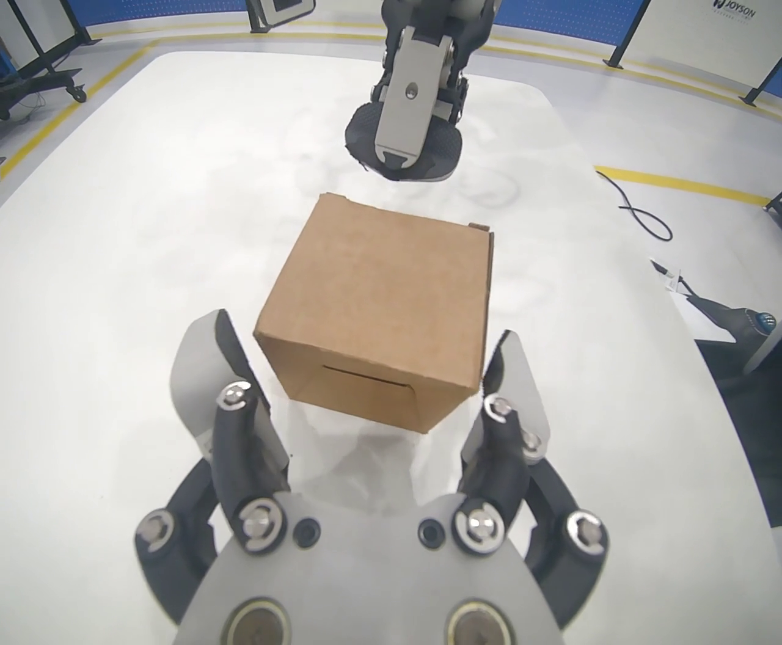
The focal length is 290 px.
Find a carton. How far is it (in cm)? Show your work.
Pixel: (379, 305)
Edges: (274, 284), (485, 338)
Size in the image = √((485 − 274)² + (338 − 284)²) = 218 px
Physical size ≈ 7.7 cm
Depth = focal length × physical size / size in the image = 290 × 7.7 / 218 = 10.2 cm
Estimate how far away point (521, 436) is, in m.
0.083
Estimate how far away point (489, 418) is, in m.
0.086
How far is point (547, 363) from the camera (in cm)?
19.1
